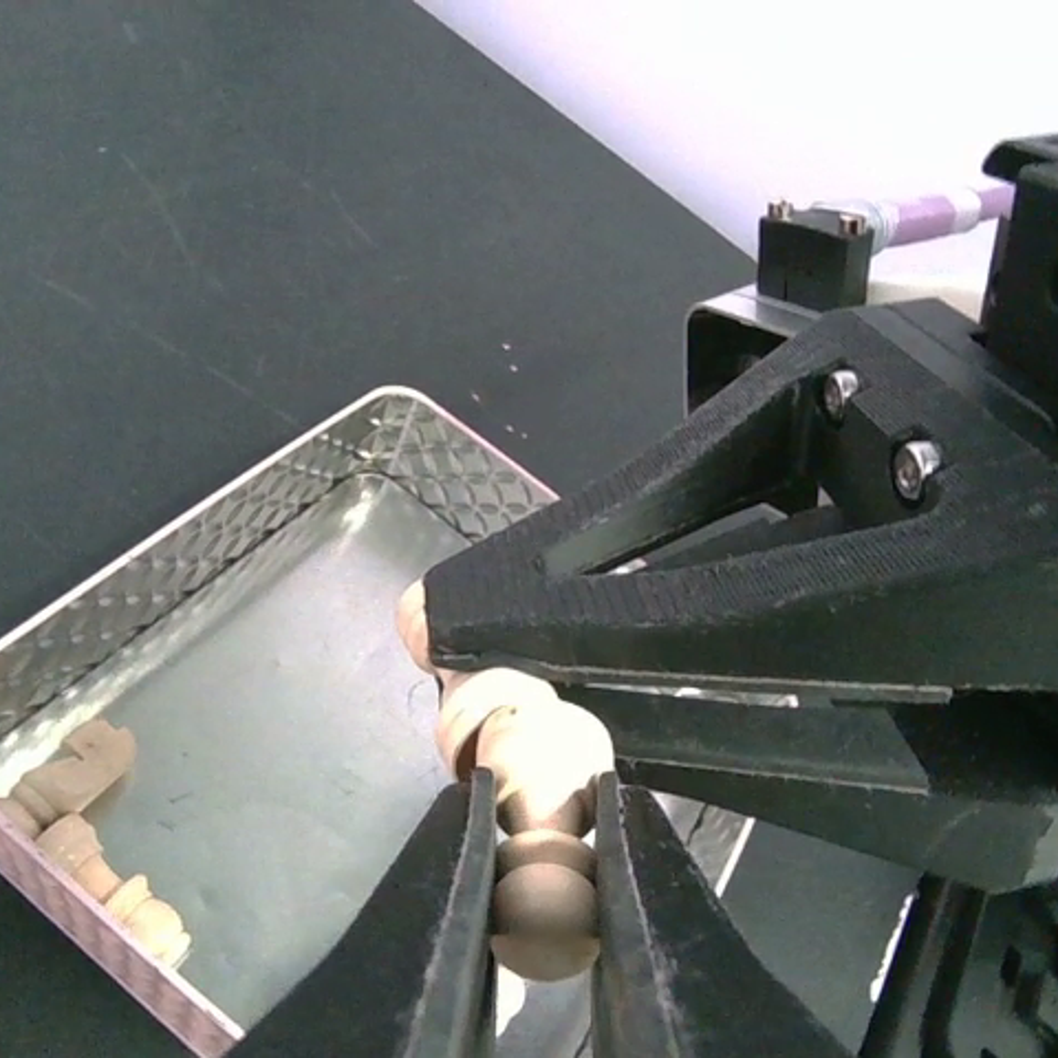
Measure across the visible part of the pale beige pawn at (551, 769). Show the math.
Actual size ~ 1.4 cm
Endpoints: (488, 769), (611, 769)
Size in the image = 611 - 488 = 123 px
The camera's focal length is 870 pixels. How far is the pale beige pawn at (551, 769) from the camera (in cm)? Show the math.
Depth = focal length * actual size / size in the image = 870 * 1.4 / 123 = 9.9 cm
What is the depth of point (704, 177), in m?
0.577
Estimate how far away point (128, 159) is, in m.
0.378
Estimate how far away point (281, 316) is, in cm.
35.5
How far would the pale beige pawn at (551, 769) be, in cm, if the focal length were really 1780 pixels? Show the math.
Depth = focal length * actual size / size in the image = 1780 * 1.4 / 123 = 20.3 cm
